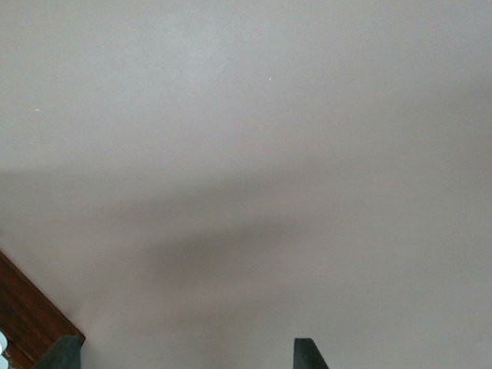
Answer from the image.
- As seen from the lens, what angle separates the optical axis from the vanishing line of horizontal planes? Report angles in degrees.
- 75 degrees.
